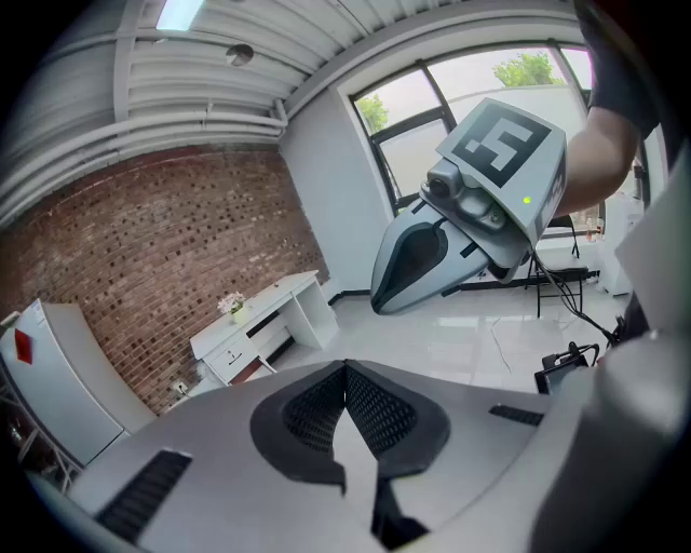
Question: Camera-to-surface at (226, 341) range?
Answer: ~0.91 m

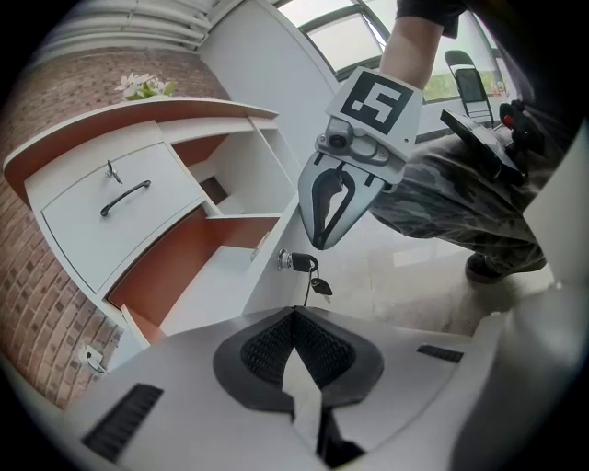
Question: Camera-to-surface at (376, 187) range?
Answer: ~0.13 m

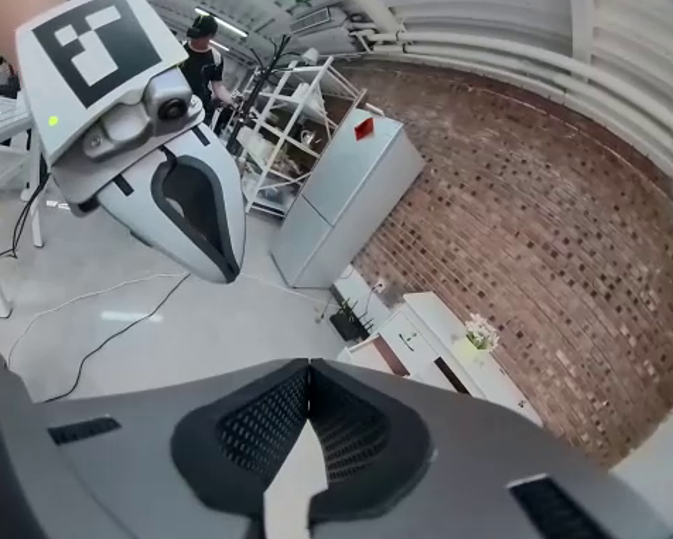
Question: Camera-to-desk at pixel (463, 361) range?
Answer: ~0.93 m

